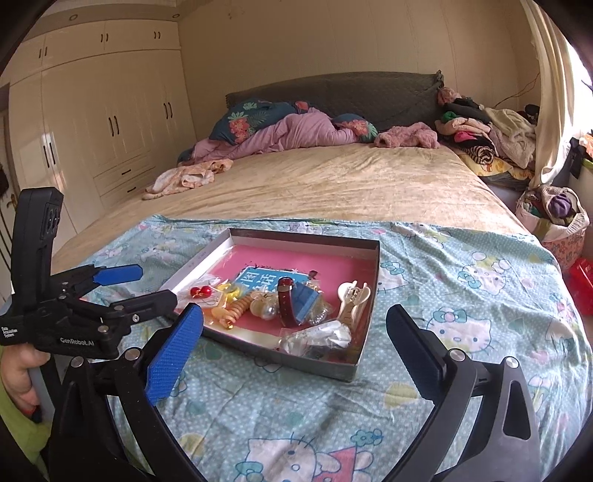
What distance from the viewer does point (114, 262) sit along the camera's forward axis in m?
0.487

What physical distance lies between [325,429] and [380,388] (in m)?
0.069

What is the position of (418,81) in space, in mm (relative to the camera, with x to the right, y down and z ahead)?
(1061, -1386, 1354)

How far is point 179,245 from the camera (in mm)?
497

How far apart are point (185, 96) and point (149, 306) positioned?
10.577 feet

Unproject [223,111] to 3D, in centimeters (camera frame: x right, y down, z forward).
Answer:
(-85.2, -159.4, 231.5)

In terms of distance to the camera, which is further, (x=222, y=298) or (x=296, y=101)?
(x=296, y=101)

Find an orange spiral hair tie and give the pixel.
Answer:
(237, 308)

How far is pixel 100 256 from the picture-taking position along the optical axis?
524mm

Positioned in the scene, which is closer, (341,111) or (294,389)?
(294,389)

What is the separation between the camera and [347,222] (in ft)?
1.583

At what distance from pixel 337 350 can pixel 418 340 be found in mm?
156

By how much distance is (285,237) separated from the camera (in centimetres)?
42.0

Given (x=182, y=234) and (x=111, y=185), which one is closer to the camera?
(x=182, y=234)

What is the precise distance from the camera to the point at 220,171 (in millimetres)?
1219

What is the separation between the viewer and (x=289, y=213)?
1.847ft

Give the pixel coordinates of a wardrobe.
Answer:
(111, 122)

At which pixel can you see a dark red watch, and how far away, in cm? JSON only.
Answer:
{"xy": [286, 301], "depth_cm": 23.6}

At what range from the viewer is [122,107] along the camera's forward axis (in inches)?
60.73

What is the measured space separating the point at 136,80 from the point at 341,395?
301.3 centimetres
